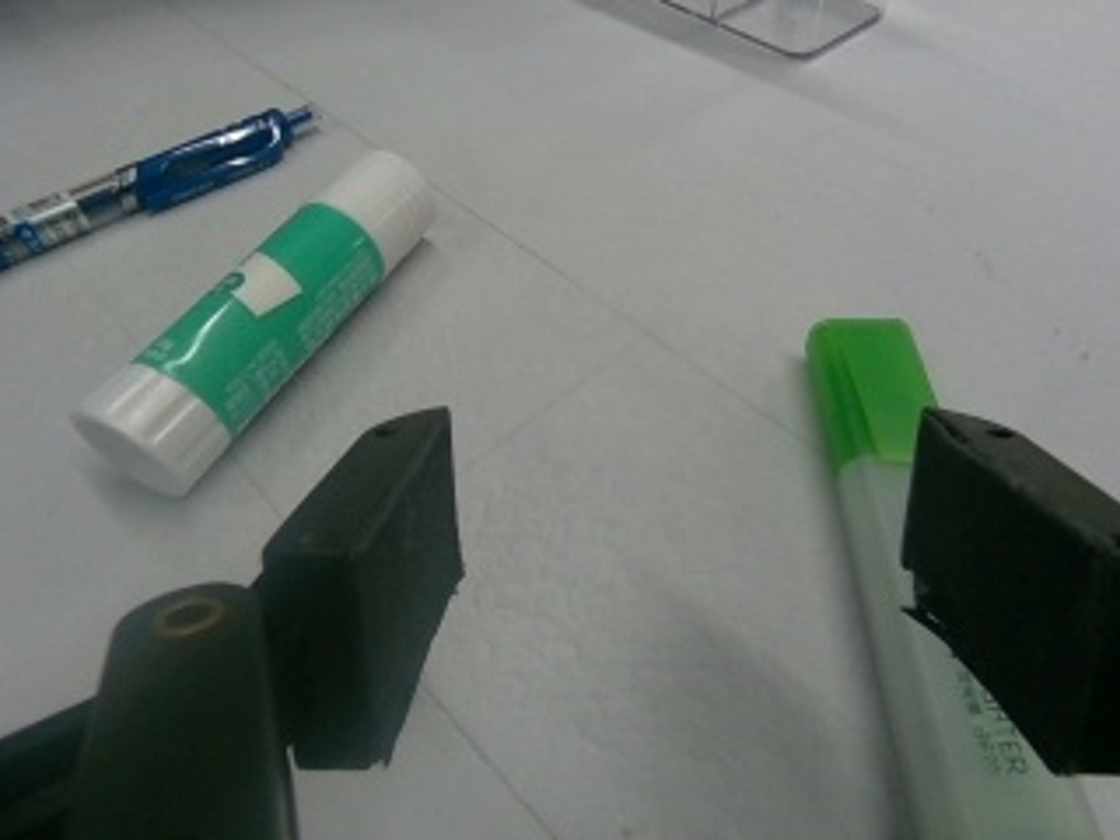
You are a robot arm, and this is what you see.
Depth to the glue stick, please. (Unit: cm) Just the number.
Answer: 16.0
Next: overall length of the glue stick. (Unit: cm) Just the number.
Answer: 9.7
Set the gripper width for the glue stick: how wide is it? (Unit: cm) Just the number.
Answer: 2.4
